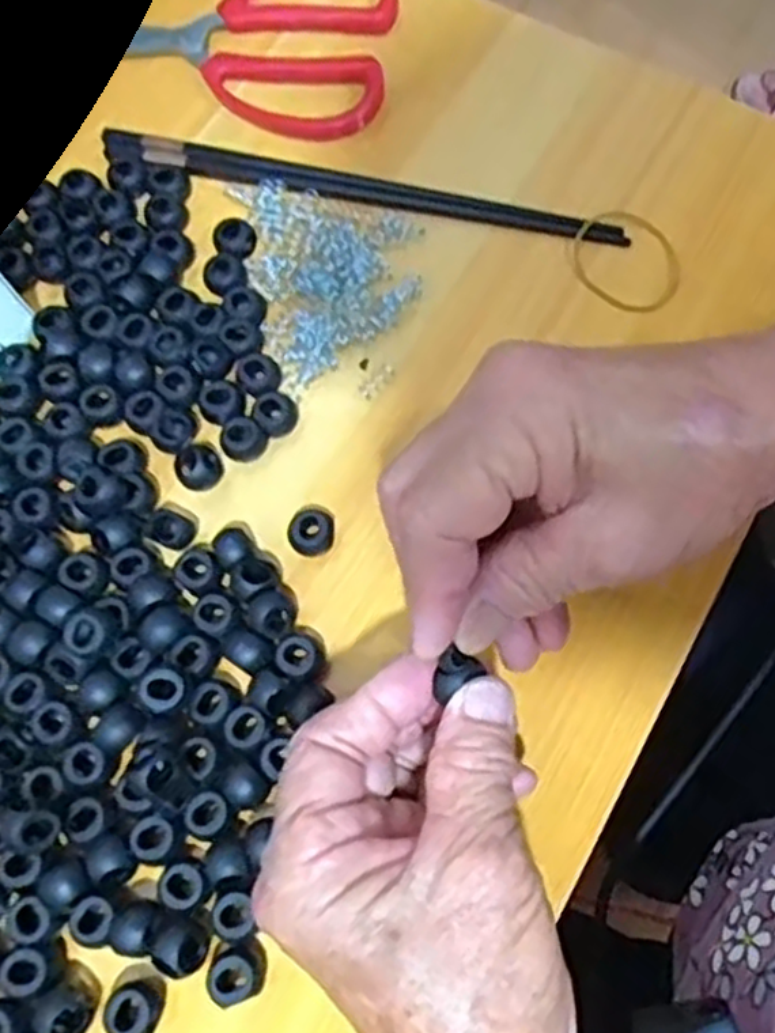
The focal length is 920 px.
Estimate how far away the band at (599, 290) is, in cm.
39.6
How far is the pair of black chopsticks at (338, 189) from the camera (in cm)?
40.6
